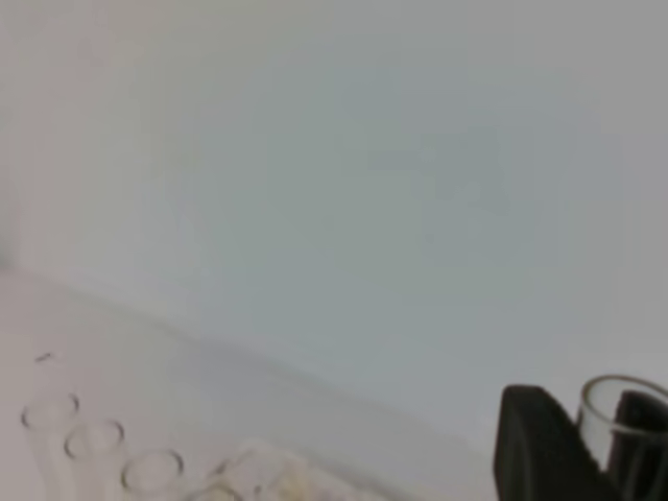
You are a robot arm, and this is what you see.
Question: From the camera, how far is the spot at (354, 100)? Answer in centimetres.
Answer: 34.2 cm

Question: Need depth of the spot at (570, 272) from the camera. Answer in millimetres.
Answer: 322 mm

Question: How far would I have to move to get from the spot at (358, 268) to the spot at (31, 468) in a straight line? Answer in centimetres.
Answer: 22.0 cm

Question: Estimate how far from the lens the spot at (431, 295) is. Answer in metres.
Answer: 0.368 m

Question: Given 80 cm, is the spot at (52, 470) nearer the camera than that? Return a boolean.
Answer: true

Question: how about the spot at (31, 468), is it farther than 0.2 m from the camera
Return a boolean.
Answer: true

